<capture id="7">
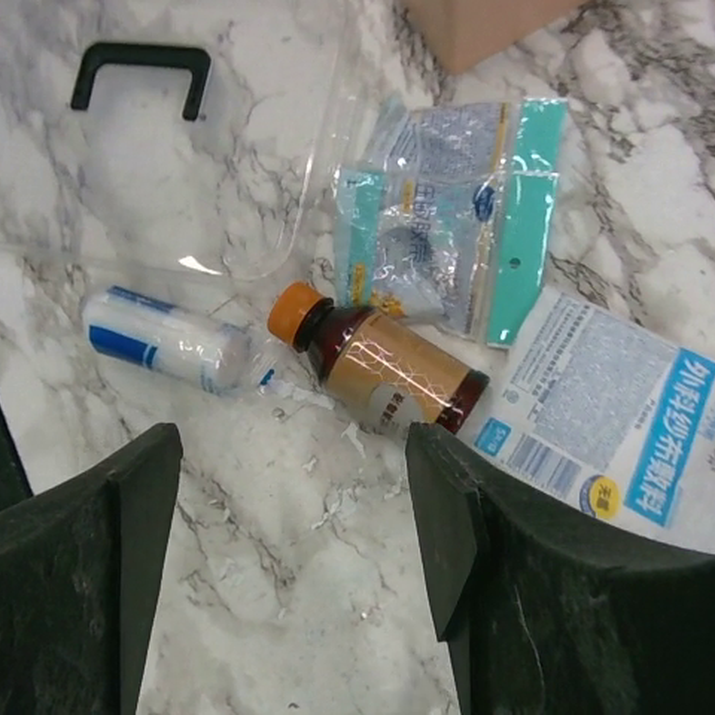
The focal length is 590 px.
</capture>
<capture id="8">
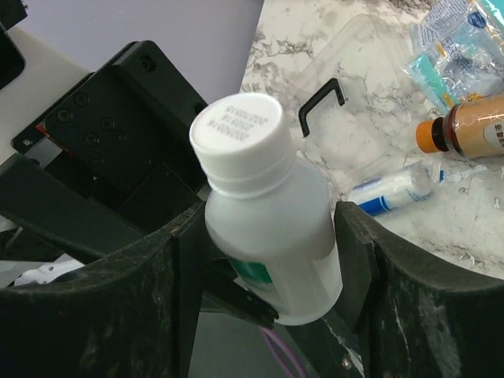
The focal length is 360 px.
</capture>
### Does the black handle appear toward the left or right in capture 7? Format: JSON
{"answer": "left"}

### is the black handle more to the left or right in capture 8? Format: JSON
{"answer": "right"}

